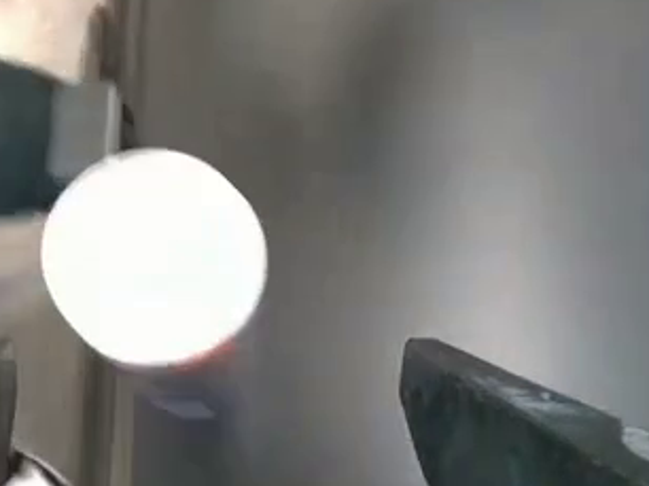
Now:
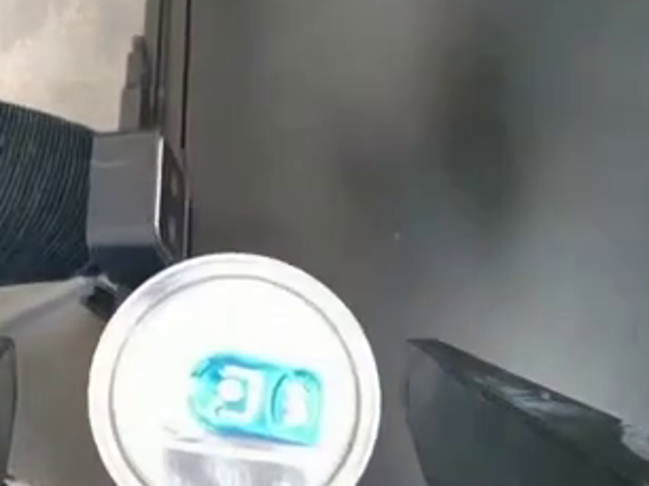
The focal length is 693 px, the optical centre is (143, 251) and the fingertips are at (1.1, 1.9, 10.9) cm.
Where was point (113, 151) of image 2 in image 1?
[72, 102]
